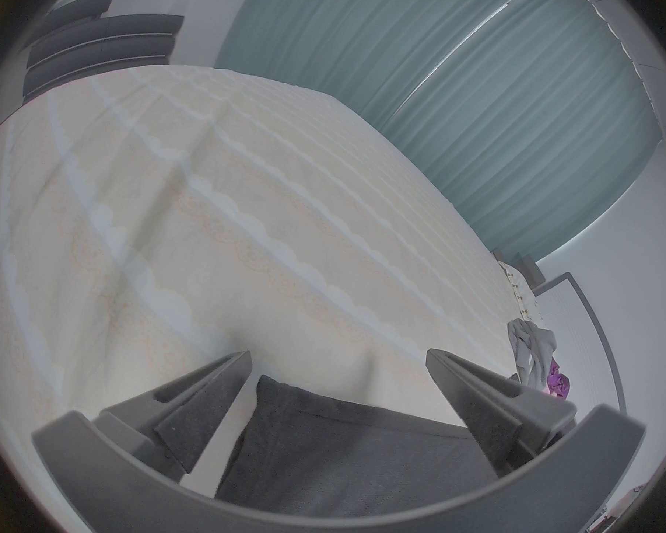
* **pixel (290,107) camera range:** 344 mm
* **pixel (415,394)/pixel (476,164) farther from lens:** pixel (476,164)
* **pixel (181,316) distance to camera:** 84 mm
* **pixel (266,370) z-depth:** 96 mm
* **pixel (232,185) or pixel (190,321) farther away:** pixel (232,185)
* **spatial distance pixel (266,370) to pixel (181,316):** 54 mm
